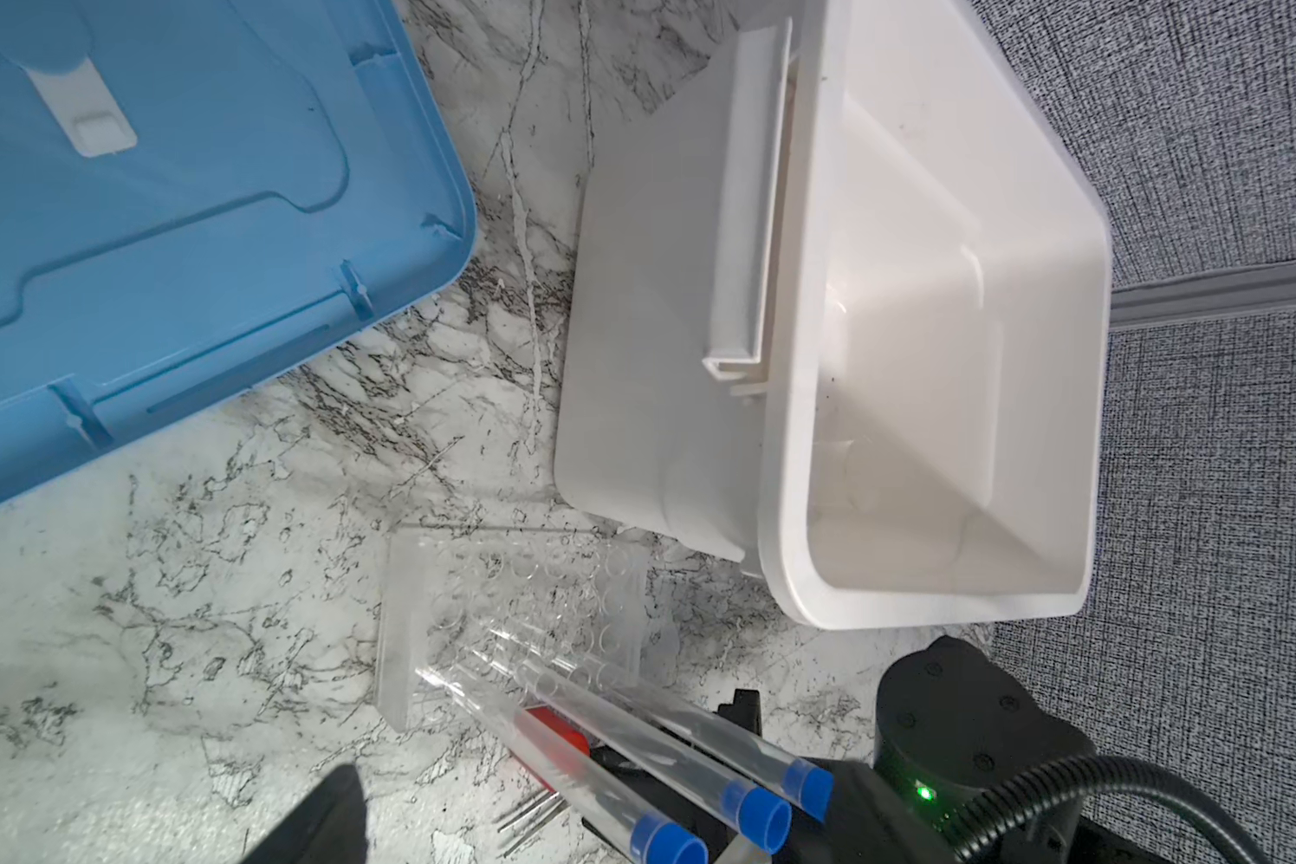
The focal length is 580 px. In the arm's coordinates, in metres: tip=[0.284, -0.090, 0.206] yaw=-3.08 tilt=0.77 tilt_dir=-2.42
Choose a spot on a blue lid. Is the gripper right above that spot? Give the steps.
Blue lid: at (670, 851)
Going straight down, the gripper lands at: (306, 584)
Gap right in the image ≈ 0.059 m
Gap up in the image ≈ -0.052 m
Image right, in the arm's axes = (cos(yaw), sin(yaw)) = (cos(-3.08), sin(-3.08)) = (-0.998, -0.062)
Image up, in the arm's axes = (-sin(yaw), cos(yaw)) = (0.062, -0.998)
Move = gap right × image right + gap up × image up = 0.059 × (-0.998, -0.062) + (-0.052) × (0.062, -0.998) = (-0.062, 0.048) m
Target = tip + move = (0.284, -0.090) + (-0.062, 0.048) = (0.222, -0.042) m
Distance to move = √((-0.062)² + 0.048²) = 0.078 m
Lined up (within 0.02 m)? 0.078 ≥ 0.02, so no
